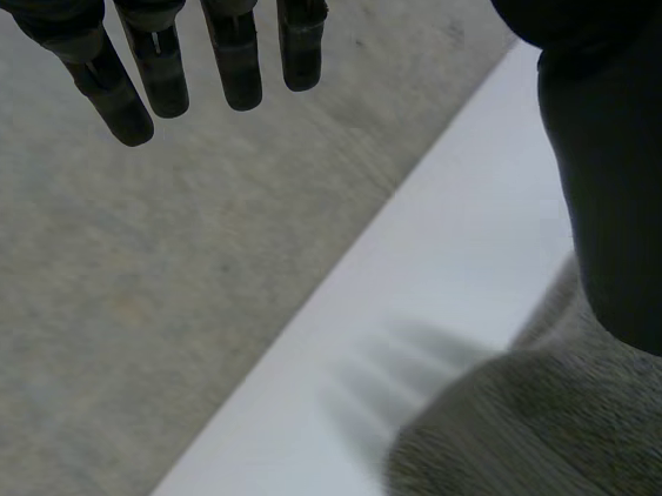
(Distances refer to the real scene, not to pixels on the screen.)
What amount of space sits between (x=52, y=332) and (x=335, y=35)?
45.6 cm

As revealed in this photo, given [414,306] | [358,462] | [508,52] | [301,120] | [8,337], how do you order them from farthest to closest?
[508,52], [301,120], [8,337], [414,306], [358,462]

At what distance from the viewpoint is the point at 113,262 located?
0.48 m

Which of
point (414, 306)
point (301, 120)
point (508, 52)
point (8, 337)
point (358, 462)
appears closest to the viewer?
point (358, 462)

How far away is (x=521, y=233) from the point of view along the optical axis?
320 millimetres

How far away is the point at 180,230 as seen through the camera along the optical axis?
501 millimetres

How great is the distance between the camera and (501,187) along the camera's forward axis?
38.5 centimetres

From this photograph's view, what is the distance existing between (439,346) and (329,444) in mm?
103

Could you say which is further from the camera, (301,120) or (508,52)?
(508,52)

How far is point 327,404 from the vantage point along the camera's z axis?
35.5 cm

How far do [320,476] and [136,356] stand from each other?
28.3cm

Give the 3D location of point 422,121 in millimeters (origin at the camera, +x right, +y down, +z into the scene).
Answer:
(117, -161, 597)

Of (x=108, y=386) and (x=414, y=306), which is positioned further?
(x=108, y=386)

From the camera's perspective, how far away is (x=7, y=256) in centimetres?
44.5

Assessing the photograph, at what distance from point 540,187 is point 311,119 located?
0.29 metres

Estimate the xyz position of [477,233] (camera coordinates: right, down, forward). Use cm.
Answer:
(11.4, -1.1, 36.2)

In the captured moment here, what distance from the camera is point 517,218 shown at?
0.34m

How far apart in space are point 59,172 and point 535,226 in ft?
1.45

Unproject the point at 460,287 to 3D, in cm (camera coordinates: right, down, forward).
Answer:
(9.2, 2.8, 33.1)

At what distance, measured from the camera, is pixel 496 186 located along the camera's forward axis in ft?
1.29

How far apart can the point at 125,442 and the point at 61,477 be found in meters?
0.07

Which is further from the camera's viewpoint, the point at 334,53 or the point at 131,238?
the point at 334,53

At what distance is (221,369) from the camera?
0.52m
